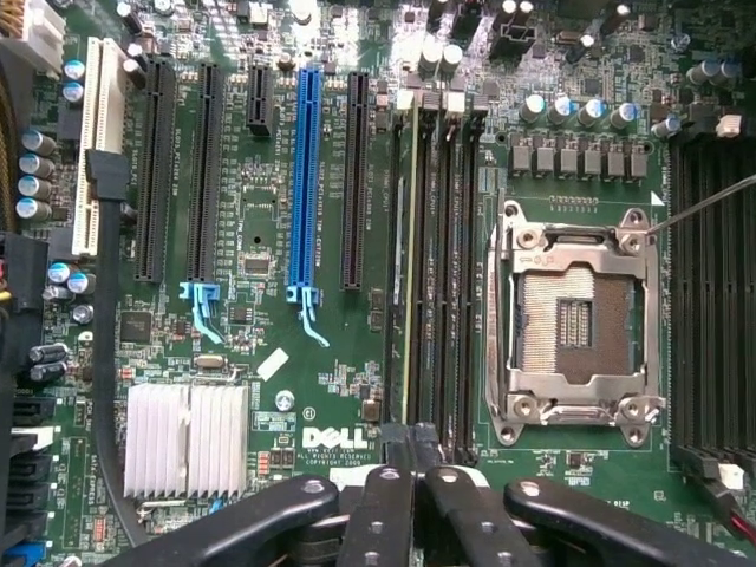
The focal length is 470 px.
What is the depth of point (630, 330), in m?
0.199
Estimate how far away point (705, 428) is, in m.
0.196
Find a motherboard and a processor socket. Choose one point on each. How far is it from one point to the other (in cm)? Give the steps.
Motherboard: pixel (386, 207), depth ≈ 19.8 cm
Processor socket: pixel (575, 304), depth ≈ 19.7 cm
Offset across the image ≈ 9.0 cm
Depth offset = 19.8 - 19.7 = 0.1 cm
Total distance = √(offset across the image² + depth offset²) = √(9.0² + 0.1²) = 9.0 cm
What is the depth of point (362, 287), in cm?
19.5
